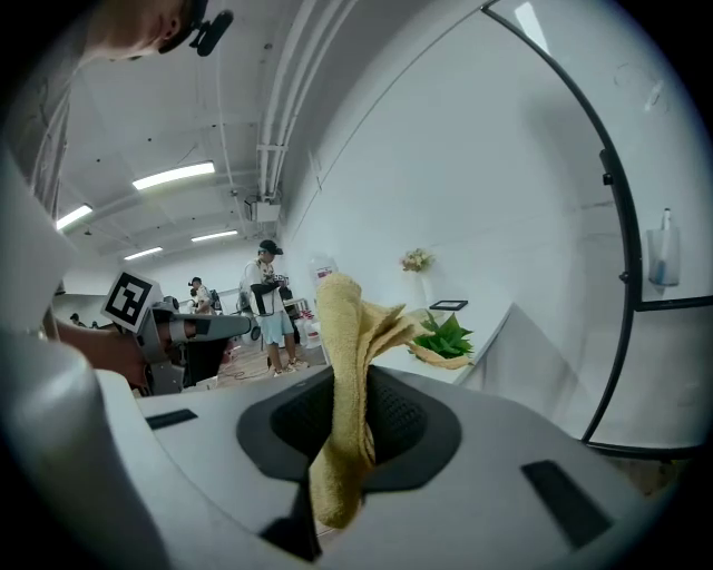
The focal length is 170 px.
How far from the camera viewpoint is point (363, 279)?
1575 millimetres

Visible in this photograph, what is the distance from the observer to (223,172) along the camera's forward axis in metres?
2.46

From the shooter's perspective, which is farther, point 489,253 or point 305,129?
point 305,129

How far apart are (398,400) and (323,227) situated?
224.1cm

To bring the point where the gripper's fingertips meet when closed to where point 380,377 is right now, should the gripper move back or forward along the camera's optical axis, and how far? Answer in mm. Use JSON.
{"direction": "back", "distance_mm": 24}

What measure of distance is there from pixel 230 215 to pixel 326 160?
4.11m

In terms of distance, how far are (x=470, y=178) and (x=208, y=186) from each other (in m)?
4.35

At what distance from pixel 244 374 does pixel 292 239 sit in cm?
298.7

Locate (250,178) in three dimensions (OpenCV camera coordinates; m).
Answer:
(-2.221, -2.159, 2.892)

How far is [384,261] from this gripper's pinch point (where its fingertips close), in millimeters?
1194

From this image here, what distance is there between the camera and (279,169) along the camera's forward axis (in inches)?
87.93

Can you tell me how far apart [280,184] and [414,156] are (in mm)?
3768

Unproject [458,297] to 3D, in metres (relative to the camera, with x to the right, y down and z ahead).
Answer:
(0.539, 0.090, 0.798)

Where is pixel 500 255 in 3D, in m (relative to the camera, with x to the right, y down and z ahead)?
(0.617, -0.107, 0.579)

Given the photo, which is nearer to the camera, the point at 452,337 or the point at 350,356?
the point at 350,356

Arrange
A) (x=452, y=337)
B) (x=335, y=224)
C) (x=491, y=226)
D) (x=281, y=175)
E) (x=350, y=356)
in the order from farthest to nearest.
(x=281, y=175)
(x=335, y=224)
(x=491, y=226)
(x=452, y=337)
(x=350, y=356)

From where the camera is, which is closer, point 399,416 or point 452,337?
point 399,416

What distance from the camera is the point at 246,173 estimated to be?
2697 millimetres

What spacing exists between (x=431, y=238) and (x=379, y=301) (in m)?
0.72

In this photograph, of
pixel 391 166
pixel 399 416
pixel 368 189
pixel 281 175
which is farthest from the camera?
pixel 281 175

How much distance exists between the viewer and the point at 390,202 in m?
1.07

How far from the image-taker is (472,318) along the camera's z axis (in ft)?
1.85

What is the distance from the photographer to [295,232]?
3433 millimetres

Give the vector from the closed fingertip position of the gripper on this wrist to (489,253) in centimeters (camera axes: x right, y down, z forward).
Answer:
(59.8, -17.4, 51.4)

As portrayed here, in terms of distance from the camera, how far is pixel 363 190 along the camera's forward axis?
1.29 metres

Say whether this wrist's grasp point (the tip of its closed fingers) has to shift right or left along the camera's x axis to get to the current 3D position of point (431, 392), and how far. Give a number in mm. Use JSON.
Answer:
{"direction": "right", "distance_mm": 42}

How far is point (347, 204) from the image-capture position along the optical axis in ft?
5.08
